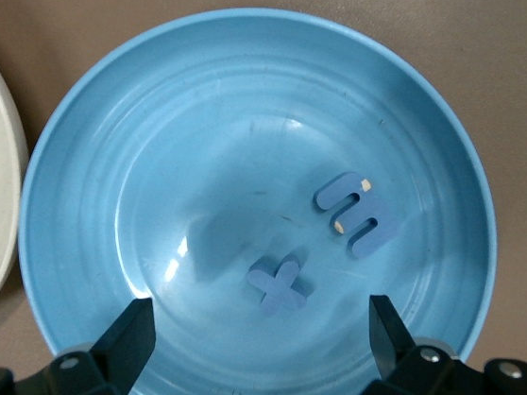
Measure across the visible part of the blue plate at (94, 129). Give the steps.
Physical span ≈ 19.0 cm
Opposite edges: (22, 201), (491, 201)
Apparent span = 491 - 22 = 469 px
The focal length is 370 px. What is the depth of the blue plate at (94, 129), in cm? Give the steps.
Depth = focal length * physical span / apparent span = 370 * 19.0 / 469 = 15.0 cm
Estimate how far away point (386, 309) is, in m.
0.13
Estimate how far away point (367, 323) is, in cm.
17.6
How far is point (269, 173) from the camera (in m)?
0.17
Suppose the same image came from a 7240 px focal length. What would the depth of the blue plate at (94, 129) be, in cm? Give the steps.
Depth = focal length * physical span / apparent span = 7240 * 19.0 / 469 = 293.3 cm
